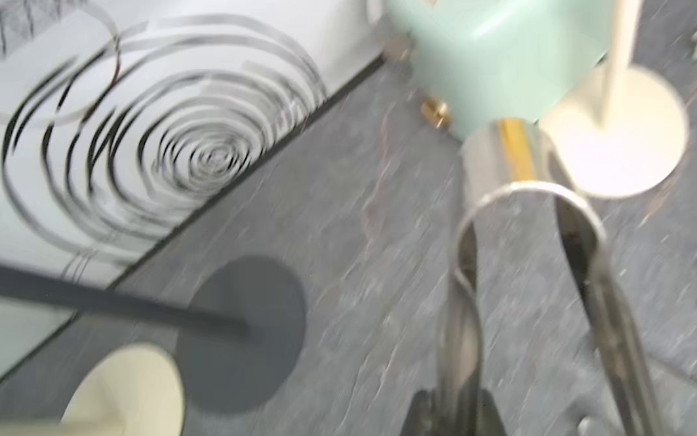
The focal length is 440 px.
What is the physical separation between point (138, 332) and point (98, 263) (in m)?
0.10

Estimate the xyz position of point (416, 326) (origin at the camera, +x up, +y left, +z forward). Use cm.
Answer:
(-9.1, -6.6, 41.4)

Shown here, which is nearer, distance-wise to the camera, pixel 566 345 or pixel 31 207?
pixel 566 345

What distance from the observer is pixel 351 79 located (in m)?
0.57

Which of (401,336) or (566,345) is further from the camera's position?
(401,336)

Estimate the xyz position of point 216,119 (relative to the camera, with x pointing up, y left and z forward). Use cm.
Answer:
(10.6, 14.1, 52.7)

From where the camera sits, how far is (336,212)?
0.49 metres

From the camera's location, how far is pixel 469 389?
0.291 feet

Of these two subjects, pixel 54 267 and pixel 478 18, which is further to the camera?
pixel 54 267

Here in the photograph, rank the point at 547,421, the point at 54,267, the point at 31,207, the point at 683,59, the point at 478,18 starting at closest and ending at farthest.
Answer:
the point at 478,18
the point at 547,421
the point at 683,59
the point at 31,207
the point at 54,267

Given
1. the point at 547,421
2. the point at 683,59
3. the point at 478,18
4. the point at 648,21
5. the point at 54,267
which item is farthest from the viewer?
the point at 54,267

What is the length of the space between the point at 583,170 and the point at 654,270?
0.10 metres

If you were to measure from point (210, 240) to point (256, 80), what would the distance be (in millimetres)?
175

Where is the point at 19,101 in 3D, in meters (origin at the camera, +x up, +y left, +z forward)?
(0.096, 0.266, 0.432)

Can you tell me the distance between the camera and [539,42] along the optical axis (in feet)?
1.05

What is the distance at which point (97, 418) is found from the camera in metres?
0.53

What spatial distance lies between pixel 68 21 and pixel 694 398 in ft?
1.86

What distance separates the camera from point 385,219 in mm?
462

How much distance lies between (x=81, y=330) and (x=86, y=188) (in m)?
0.16

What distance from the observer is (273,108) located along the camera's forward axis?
1.807ft

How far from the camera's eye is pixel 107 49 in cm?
42.9

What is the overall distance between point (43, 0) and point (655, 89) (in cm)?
53.0

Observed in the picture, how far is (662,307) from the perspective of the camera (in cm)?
32.6
